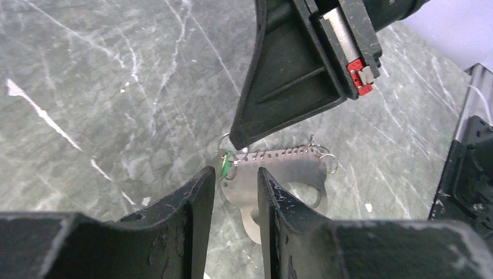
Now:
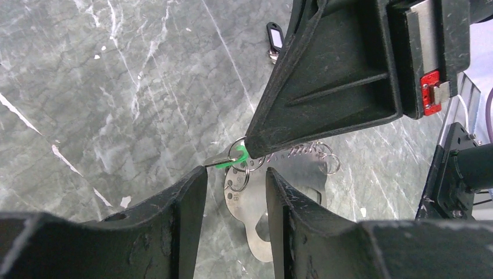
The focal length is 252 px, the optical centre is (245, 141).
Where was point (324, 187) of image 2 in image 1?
[323, 185]
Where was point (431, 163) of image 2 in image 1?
[446, 158]
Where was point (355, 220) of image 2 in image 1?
[360, 215]
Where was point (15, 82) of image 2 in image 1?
[65, 115]
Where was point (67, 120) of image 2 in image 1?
[101, 140]
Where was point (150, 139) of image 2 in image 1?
[165, 150]
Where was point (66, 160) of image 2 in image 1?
[101, 170]
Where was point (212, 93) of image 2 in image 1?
[216, 110]
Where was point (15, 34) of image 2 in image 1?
[66, 81]
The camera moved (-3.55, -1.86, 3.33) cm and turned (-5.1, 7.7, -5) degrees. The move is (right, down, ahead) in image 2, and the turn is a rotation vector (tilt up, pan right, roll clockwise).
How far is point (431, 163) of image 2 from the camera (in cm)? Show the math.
Same point in image 1: (446, 158)
Lens distortion: small
With the camera's turn undone = (446, 158) rotated by (5.1, -7.7, 5) degrees = (394, 149)
Shift in x = 394 - 431 = -37 px
Pixels from centre = 394 - 245 = 149 px
Depth = (focal length · move right - pixels from centre · move ahead) / shift = (252 · (-3.55) - 149 · 3.33) / (-37) = (-894.6 - 496.17) / (-37) = -1390.77 / (-37) = 37.6 cm
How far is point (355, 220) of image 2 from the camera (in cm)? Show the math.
Same point in image 1: (360, 215)
Lens distortion: small
With the camera's turn undone = (360, 215) rotated by (5.1, -7.7, 5) degrees = (314, 196)
Shift in x = 314 - 355 = -41 px
Pixels from centre = 314 - 245 = 69 px
Depth = (focal length · move right - pixels from centre · move ahead) / shift = (252 · (-3.55) - 69 · 3.33) / (-41) = (-894.6 - 229.77) / (-41) = -1124.37 / (-41) = 27.4 cm
